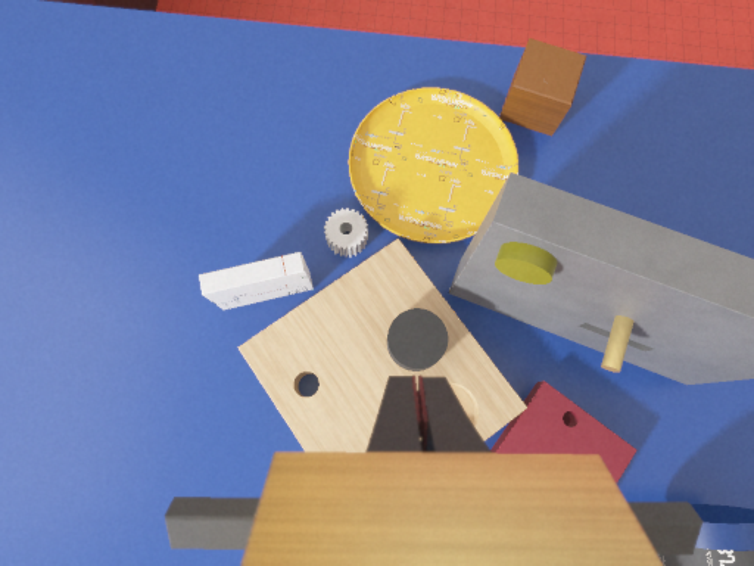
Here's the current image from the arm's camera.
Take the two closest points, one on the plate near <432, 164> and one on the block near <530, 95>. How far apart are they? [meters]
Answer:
Approximately 0.006 m.
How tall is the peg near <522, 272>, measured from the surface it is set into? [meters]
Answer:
Approximately 0.010 m.
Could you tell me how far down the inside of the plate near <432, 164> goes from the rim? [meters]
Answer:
Approximately 0.010 m.
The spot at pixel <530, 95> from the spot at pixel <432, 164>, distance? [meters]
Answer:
Approximately 0.095 m.
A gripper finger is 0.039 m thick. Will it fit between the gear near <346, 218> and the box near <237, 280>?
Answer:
No.
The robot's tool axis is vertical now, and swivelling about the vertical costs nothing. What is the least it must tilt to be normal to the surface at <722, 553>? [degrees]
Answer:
Approximately 26°.
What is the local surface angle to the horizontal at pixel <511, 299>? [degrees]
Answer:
Approximately 90°.
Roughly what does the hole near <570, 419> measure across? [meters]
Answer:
Approximately 0.011 m.
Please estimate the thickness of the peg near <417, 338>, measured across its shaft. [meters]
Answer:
Approximately 0.043 m.
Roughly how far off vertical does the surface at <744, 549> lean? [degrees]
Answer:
Approximately 85°.
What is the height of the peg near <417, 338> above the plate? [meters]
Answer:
Approximately 0.021 m.
